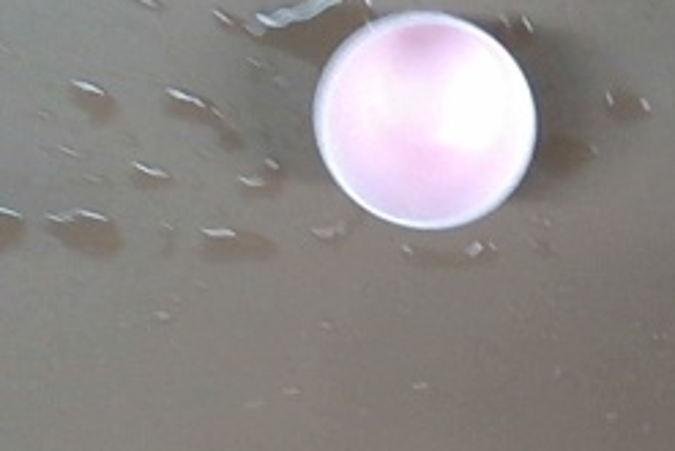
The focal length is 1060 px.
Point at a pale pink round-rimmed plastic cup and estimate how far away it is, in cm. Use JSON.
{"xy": [424, 107], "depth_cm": 42.8}
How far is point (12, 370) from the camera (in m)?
0.512
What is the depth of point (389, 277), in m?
0.492
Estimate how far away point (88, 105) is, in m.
0.458
